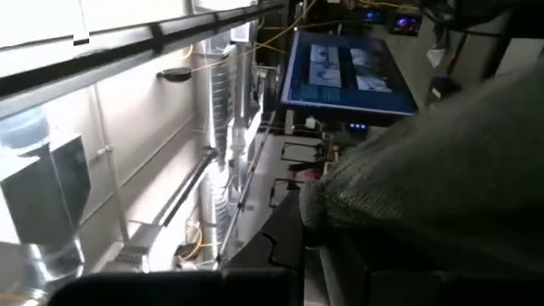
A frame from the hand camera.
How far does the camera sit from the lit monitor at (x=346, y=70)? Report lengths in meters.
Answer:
1.082m
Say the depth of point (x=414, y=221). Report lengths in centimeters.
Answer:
7.3cm
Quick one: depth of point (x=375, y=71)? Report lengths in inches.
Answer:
43.4in
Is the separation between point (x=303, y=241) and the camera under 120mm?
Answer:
yes
